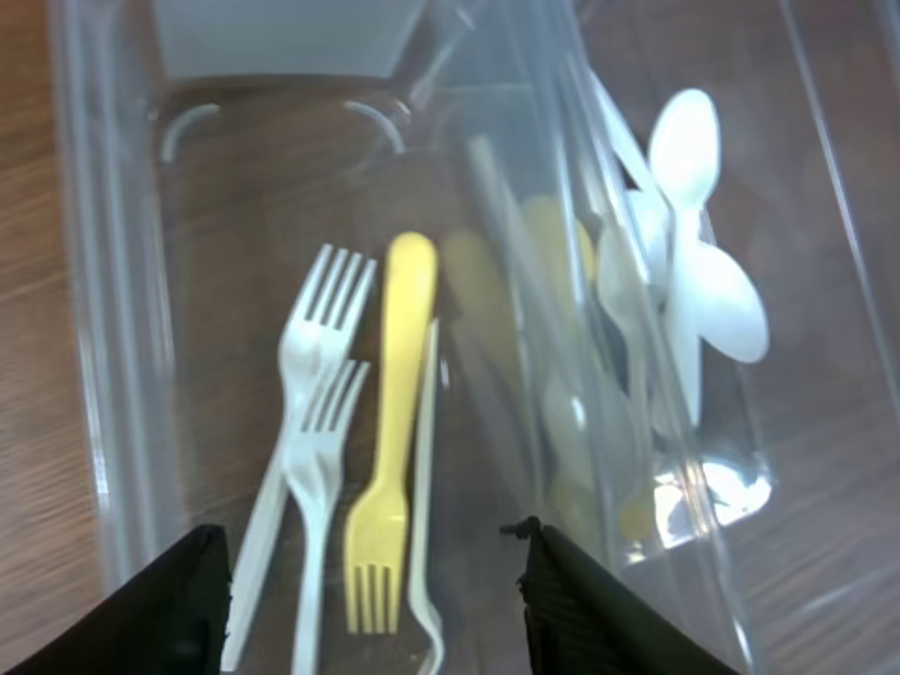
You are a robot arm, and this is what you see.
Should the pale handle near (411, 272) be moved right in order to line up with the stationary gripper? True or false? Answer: false
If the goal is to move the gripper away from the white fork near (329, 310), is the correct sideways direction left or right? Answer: right
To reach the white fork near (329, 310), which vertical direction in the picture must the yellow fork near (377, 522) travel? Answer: up
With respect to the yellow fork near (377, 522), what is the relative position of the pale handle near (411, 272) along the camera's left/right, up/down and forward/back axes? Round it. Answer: 1cm right, then 10cm up, then 1cm forward
